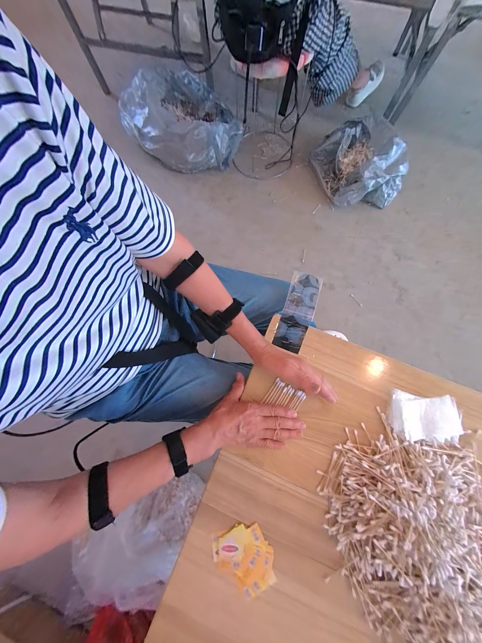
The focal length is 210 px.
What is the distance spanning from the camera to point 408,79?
37.39 inches

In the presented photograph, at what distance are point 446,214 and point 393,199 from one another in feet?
1.02

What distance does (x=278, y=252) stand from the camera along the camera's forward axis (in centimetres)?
105.9

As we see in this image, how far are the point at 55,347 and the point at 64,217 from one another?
133mm

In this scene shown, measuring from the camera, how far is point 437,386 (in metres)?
0.41

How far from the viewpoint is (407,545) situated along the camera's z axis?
296 mm

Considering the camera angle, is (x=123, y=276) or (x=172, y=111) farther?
(x=172, y=111)

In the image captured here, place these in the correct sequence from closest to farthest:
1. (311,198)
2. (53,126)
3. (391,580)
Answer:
(53,126) → (391,580) → (311,198)

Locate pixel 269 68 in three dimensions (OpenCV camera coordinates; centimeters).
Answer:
(10.3, -90.5, 73.4)

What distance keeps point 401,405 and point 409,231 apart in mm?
1090

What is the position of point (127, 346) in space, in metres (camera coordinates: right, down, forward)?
(-0.177, 0.039, 0.320)

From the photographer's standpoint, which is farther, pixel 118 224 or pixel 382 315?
pixel 382 315

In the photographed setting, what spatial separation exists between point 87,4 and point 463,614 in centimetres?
226.0

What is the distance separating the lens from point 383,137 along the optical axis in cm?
97.3

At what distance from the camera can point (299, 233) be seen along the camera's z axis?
1087 mm

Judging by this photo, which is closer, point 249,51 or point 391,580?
point 391,580

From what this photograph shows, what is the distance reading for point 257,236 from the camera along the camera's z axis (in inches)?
42.33

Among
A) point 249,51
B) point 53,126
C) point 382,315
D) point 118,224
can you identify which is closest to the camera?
point 53,126

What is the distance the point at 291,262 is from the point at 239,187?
524 millimetres

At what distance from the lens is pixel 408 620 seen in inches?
12.27

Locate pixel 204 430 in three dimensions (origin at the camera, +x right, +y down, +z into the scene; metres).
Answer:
(-0.061, 0.182, 0.342)

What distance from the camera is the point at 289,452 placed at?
39.1cm

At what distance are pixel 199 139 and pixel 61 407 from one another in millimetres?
1178
